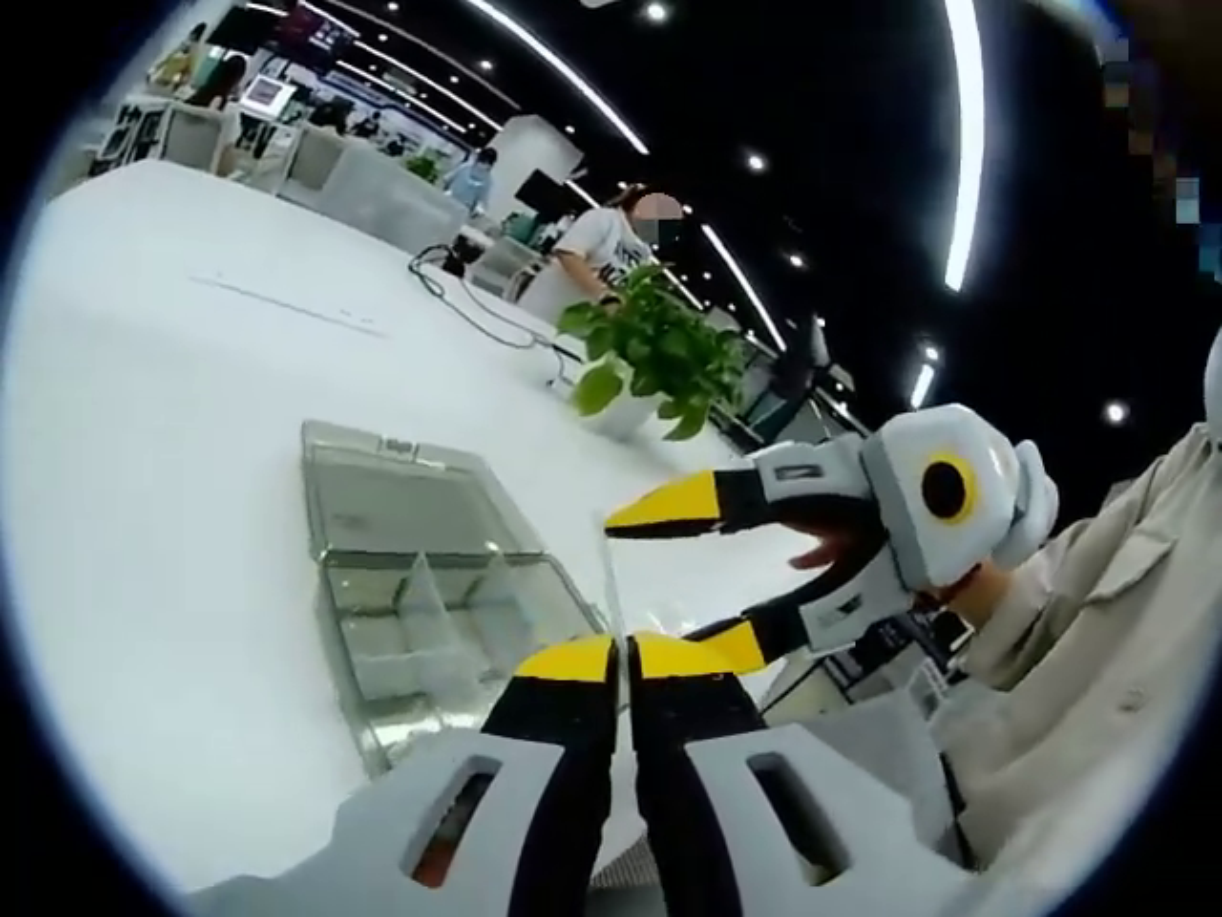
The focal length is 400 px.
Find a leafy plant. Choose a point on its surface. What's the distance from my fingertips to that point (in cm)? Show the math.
Where the fingertips would meet: pixel (631, 644), depth ≈ 11.6 cm
Leafy plant: pixel (652, 344), depth ≈ 66.5 cm
Forward = object depth - fingertip depth = 66.5 - 11.6 = 54.9 cm
Right of the fingertips ≈ 5.0 cm
Down from the fingertips ≈ -24.8 cm
Straight-line distance = √(forward² + right² + down²) = √(54.9² + 5.0² + (-24.8)²) = 60.4 cm
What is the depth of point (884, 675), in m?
1.97
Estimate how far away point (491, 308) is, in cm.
95.2
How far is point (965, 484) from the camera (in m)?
0.11
